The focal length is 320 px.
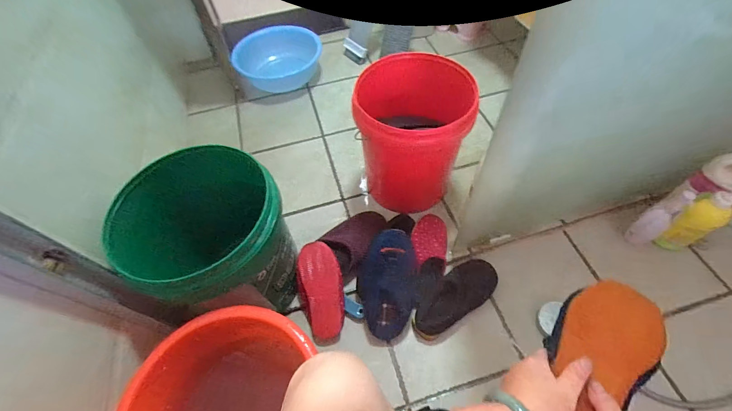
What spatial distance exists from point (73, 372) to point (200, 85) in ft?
4.658

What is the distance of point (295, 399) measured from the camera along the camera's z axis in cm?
34.1

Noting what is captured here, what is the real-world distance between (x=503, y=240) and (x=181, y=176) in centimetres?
79.4

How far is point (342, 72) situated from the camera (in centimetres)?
135.9

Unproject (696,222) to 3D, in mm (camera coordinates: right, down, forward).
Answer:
(843, 44, 825)

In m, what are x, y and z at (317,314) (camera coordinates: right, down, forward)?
(-0.122, 0.276, 0.822)

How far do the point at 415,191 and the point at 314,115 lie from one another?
22.63 inches

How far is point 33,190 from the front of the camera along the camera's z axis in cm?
58.4

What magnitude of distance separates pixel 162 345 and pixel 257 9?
166.0cm

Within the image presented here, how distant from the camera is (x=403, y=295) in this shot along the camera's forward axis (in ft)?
2.677

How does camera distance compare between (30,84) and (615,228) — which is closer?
(30,84)

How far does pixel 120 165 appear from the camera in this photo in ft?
2.813

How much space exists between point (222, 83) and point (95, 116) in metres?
0.982

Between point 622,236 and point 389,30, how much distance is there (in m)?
1.105

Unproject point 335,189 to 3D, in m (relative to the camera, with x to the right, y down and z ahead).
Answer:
(-0.100, -0.054, 1.062)

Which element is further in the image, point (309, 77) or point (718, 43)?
point (309, 77)

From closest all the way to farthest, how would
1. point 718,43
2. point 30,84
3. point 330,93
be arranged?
point 30,84 < point 718,43 < point 330,93

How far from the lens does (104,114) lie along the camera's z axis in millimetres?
830

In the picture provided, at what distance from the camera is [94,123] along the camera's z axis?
0.792 m

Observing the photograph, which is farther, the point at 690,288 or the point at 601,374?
the point at 690,288

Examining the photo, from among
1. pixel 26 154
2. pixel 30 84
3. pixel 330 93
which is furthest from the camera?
pixel 330 93

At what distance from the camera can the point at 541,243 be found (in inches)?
32.61

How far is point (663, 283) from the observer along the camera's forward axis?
83.8 cm
